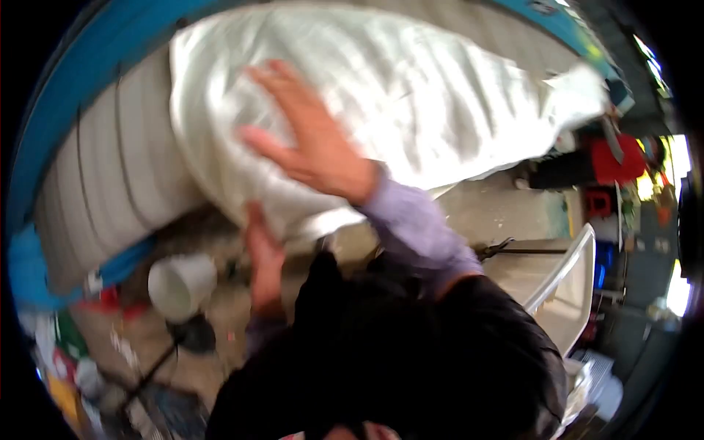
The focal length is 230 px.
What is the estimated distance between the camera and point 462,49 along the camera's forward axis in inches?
11.45

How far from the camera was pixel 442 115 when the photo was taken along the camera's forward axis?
1.077 ft

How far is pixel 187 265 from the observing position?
0.732m

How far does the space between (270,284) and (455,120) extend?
1.369ft

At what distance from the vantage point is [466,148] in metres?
0.367

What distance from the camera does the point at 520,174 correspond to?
145.7 centimetres

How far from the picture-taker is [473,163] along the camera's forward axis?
0.390 metres

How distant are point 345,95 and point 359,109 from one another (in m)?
0.029

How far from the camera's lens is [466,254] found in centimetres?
28.4

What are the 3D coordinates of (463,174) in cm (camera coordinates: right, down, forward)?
(21.5, -10.2, 39.7)

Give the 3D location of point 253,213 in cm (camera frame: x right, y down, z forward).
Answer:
(-14.0, -1.8, 29.3)

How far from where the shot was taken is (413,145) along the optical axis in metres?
0.350

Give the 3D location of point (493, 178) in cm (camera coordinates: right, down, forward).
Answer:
(105.3, -36.0, 143.1)

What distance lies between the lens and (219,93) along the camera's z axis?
0.223 m
